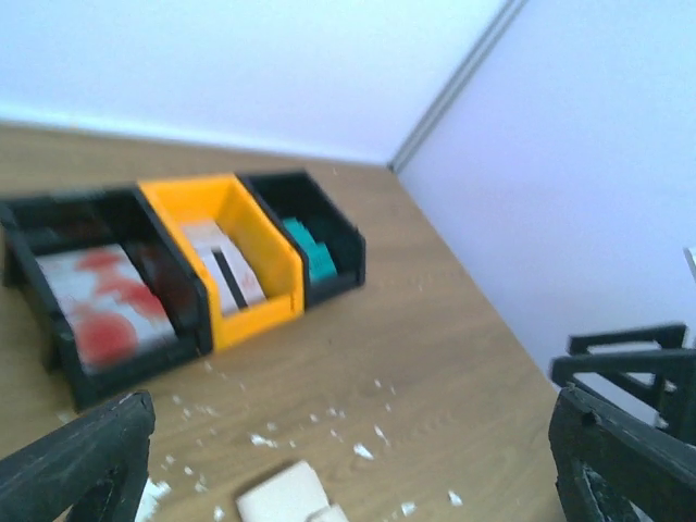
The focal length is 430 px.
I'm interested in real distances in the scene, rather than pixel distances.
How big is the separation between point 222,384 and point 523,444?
1.375 feet

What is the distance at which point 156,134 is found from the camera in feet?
2.020

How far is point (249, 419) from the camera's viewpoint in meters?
0.406

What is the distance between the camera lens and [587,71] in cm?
68.4

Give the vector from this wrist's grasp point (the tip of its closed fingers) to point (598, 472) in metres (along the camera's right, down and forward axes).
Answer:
(0.046, 0.004, -0.017)

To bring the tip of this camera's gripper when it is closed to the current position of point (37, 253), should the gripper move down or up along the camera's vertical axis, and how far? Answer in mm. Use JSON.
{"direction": "up", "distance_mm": 45}

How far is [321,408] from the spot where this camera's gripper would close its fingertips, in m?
0.380

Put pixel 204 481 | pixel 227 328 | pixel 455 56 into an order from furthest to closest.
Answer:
1. pixel 455 56
2. pixel 227 328
3. pixel 204 481

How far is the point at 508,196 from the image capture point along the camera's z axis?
31.35 inches

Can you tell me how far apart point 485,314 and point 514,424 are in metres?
0.201

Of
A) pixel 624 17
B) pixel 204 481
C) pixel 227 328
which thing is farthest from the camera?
pixel 624 17

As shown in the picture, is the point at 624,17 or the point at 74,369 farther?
the point at 624,17

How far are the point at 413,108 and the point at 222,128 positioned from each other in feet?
1.308

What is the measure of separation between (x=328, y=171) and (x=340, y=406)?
1.516 feet

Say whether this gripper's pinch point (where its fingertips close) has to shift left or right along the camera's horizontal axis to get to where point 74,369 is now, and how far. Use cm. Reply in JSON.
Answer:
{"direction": "left", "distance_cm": 19.7}

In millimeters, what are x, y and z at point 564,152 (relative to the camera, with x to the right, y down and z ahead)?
(371, -192, 719)

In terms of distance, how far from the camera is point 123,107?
0.570m

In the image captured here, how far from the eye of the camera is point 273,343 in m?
0.478

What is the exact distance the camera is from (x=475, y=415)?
567mm

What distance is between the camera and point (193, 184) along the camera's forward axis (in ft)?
1.525

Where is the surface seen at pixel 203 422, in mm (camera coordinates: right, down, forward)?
(-129, 141, 383)

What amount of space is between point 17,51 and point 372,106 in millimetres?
538

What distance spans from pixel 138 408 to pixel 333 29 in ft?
2.184

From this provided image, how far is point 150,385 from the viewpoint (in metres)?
0.380

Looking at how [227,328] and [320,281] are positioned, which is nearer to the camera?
[227,328]

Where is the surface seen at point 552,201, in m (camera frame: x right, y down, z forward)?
(0.360, -0.111, 0.739)

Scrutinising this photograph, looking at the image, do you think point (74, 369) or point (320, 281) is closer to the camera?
point (74, 369)
